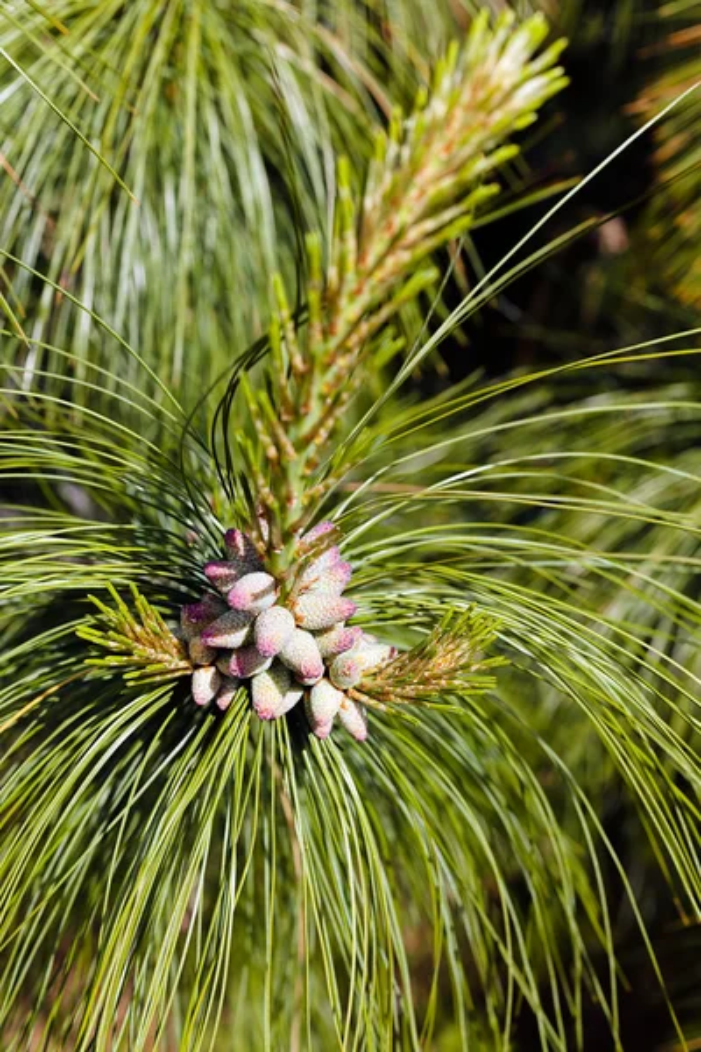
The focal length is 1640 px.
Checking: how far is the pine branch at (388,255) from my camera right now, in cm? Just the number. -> 40.4
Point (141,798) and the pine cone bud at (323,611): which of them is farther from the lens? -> point (141,798)
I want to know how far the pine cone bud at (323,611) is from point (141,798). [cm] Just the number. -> 12.1
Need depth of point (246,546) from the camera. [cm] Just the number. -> 49.7
